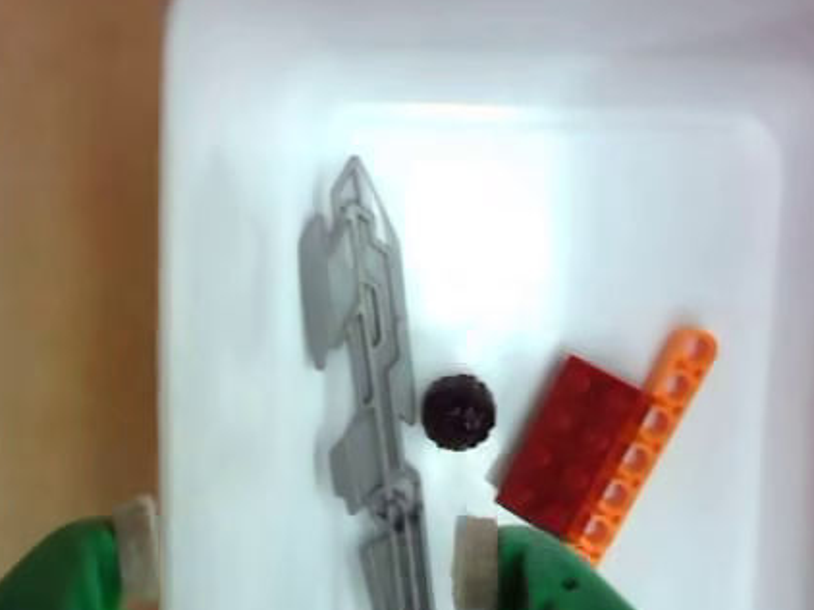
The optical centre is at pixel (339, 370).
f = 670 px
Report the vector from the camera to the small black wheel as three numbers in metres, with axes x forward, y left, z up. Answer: (0.192, -0.033, -0.013)
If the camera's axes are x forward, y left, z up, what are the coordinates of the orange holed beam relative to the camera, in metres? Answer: (0.195, -0.090, -0.021)
